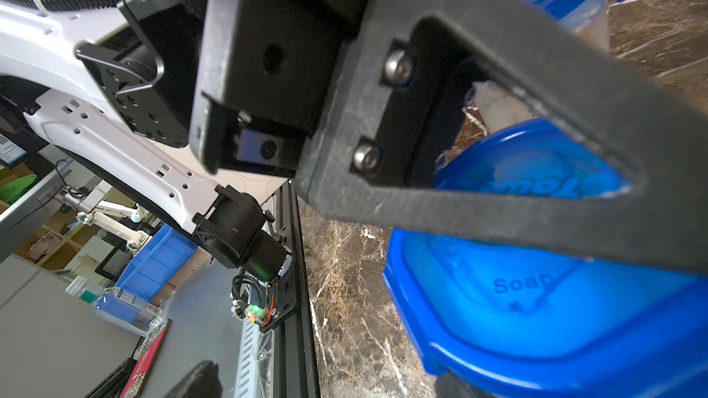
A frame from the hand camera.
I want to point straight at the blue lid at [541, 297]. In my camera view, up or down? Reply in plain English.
It has to go up to point at the blue lid at [541, 297].

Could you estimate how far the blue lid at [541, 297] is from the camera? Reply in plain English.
Estimated at 6.3 centimetres.

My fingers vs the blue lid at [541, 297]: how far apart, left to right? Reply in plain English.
Just about 5.0 centimetres to the right.

